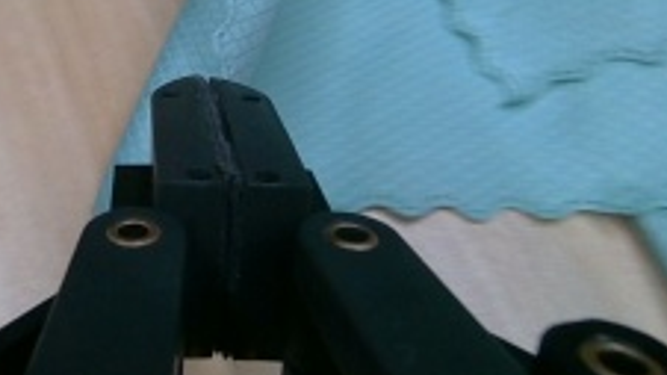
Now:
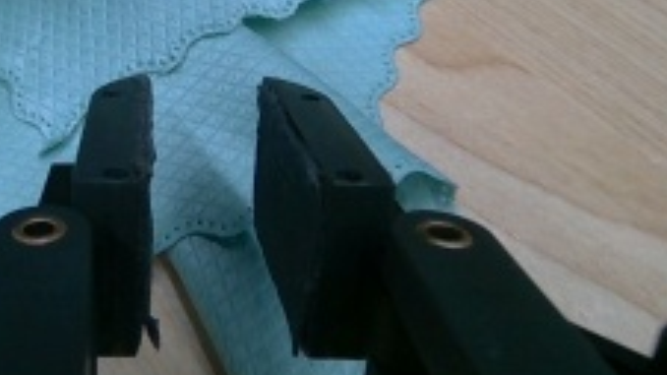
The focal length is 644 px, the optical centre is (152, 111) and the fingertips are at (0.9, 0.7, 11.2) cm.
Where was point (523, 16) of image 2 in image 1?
out of view
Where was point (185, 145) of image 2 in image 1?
[660, 133]
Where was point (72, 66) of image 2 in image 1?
[543, 37]
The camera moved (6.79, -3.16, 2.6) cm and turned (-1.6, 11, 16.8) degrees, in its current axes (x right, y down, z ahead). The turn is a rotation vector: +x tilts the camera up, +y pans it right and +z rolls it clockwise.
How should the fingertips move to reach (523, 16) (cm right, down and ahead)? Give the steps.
Same point in image 1: out of view, so can't triangulate
Depth by eye ~ 14.1 cm
Right of the camera = (x - centre x) * depth / focal length = (523 - 152) * 14.1 / 644 = 8.1 cm
Down from the camera = (y - centre y) * depth / focal length = (16 - 111) * 14.1 / 644 = -2.1 cm
From the fingertips = (right, down, depth) - fingertips = (8.1, -2.1, 14.1) - (0.9, 0.7, 11.2) = (7.2, -2.8, 2.9) cm
Between the fingers? no
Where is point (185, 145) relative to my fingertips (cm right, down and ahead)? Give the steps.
Same point in image 1: (660, 133)
Lens distortion: small
Corrected for the turn = (660, 133) rotated by (1.6, -11, -16.8) degrees = (471, -1)
Disparity in x = 471 - 185 = 286 px
Pixels from centre = 471 - 152 = 319 px
Depth = (focal length * move right - pixels from centre * move ahead) / disparity = (644 * 6.79 - 319 * 2.6) / 286 = (4372.76 - 829.4) / 286 = 3543.36 / 286 = 12.4 cm
Right of the camera = (x - centre x) * depth / focal length = (185 - 152) * 12.4 / 644 = 0.6 cm
Down from the camera = (y - centre y) * depth / focal length = (145 - 111) * 12.4 / 644 = 0.7 cm
From the fingertips = (right, down, depth) - fingertips = (0.6, 0.7, 12.4) - (0.9, 0.7, 11.2) = (-0.3, 0.0, 1.2) cm
Between the fingers? maybe
